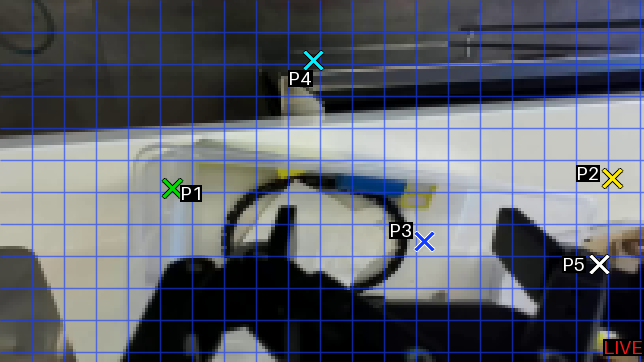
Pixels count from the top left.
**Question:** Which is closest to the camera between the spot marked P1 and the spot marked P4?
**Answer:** The spot marked P1

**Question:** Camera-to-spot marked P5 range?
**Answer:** 0.112 metres

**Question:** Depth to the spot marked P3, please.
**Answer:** 0.402 metres

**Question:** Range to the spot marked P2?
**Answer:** 0.423 metres

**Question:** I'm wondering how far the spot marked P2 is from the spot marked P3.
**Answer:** 0.232 metres

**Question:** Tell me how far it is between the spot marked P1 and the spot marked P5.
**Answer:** 0.262 metres

